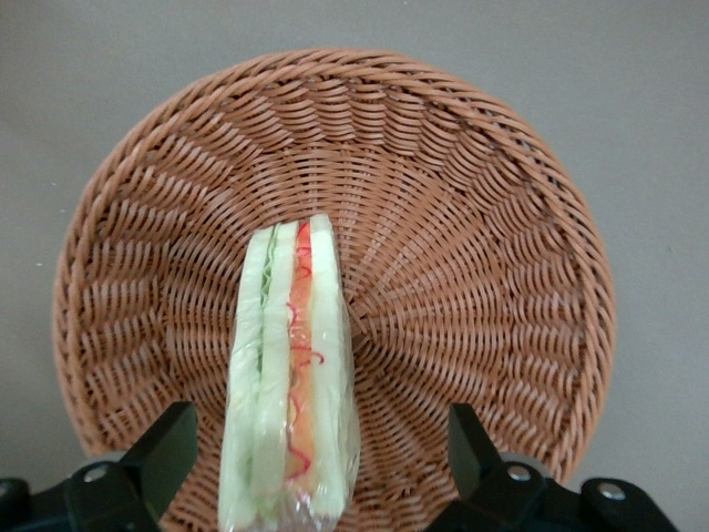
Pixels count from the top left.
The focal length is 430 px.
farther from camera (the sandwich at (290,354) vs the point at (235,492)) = the sandwich at (290,354)
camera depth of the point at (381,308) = 26.1 cm
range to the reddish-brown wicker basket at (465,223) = 25.5 cm
